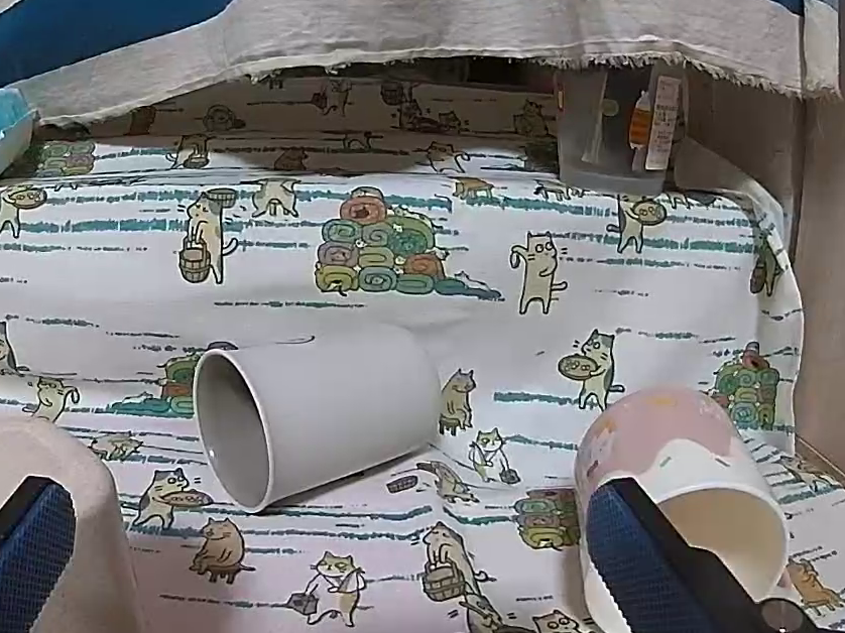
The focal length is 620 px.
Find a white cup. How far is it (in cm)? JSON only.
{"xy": [294, 415], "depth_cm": 27.0}
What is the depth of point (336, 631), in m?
0.216
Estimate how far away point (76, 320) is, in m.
0.355
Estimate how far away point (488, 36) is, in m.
0.354
